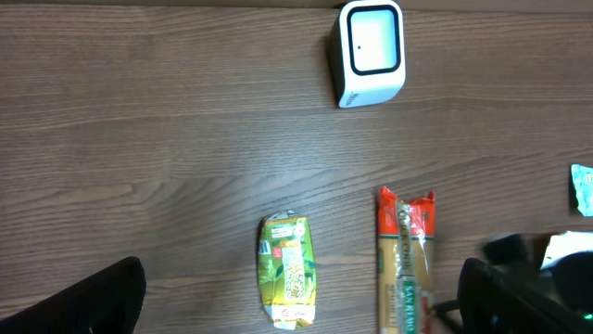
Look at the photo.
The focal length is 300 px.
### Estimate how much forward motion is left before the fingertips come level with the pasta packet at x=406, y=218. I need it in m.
0.281 m

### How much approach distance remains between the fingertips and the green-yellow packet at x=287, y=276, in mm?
203 mm

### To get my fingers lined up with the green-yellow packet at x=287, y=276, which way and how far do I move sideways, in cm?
left 1.3 cm

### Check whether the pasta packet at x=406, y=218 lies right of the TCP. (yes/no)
yes

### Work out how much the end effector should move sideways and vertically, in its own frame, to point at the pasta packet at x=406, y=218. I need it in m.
right 0.152 m, down 0.179 m

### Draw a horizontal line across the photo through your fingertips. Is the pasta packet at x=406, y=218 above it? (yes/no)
yes

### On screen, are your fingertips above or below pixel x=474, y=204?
below

